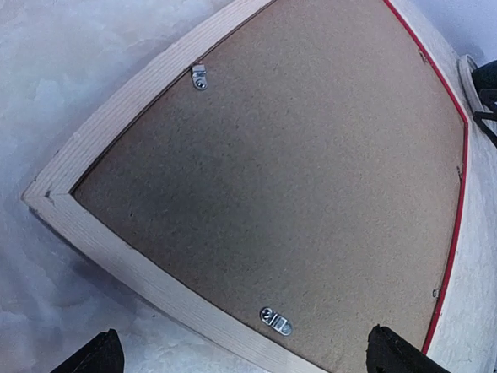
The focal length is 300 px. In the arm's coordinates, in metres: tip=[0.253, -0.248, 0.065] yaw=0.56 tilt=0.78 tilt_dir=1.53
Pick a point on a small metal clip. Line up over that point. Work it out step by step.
Small metal clip: at (269, 316)
Where the gripper would land: (198, 325)
Error right in the image ≈ 0.046 m
Error up in the image ≈ -0.003 m
Image right, in the arm's axes = (cos(yaw), sin(yaw)) = (cos(0.56), sin(0.56)) = (0.847, 0.531)
Image up, in the arm's axes = (-sin(yaw), cos(yaw)) = (-0.531, 0.847)
Move = error right * image right + error up * image up = 0.046 * (0.847, 0.531) + (-0.003) * (-0.531, 0.847) = (0.041, 0.022) m
Target = tip + move = (0.253, -0.248) + (0.041, 0.022) = (0.294, -0.226) m
Length of the move = sqrt(0.041^2 + 0.022^2) = 0.047 m
Lined up to begin with (within 0.02 m)? 0.047 >= 0.02, so no
